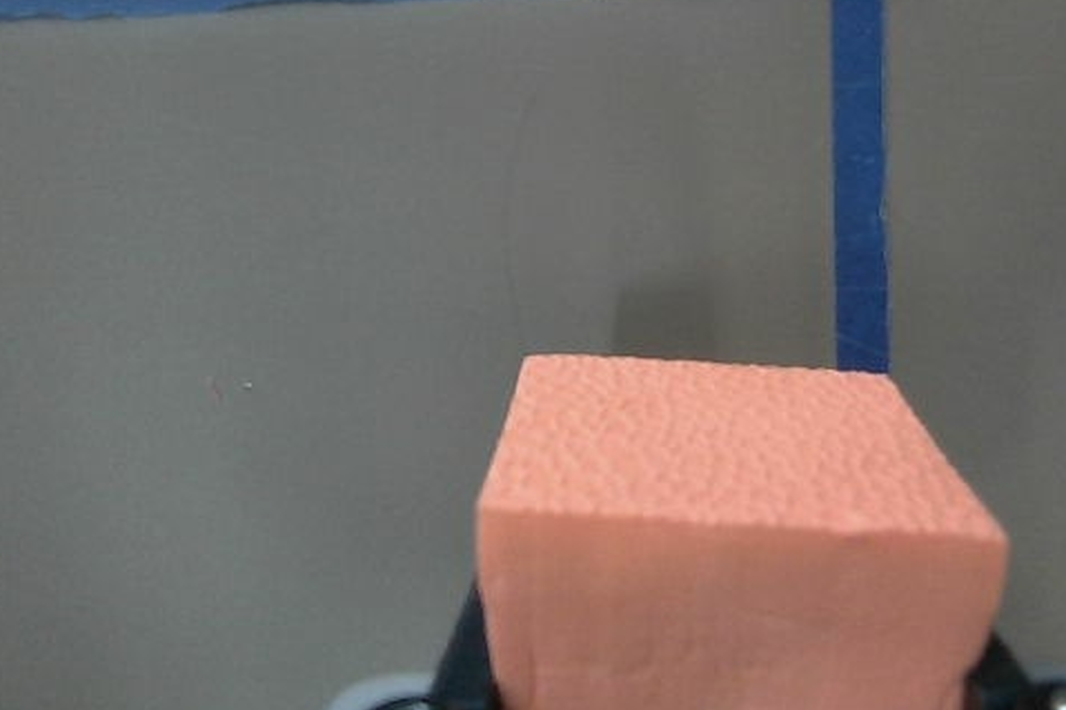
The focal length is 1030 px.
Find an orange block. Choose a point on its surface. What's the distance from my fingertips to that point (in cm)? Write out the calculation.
Where the fingertips would meet: pixel (707, 609), depth ≈ 16.0 cm
Orange block: pixel (742, 568), depth ≈ 11.7 cm
Ahead = object depth - fingertip depth = 11.7 - 16.0 = -4.3 cm
Right of the fingertips ≈ 0.1 cm
Down from the fingertips ≈ -2.0 cm
Total distance = sqrt(ahead^2 + right^2 + down^2) = sqrt((-4.3)^2 + 0.1^2 + (-2.0)^2) = 4.7 cm
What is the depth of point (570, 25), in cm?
19.8
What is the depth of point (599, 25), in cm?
19.7
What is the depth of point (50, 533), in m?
0.21
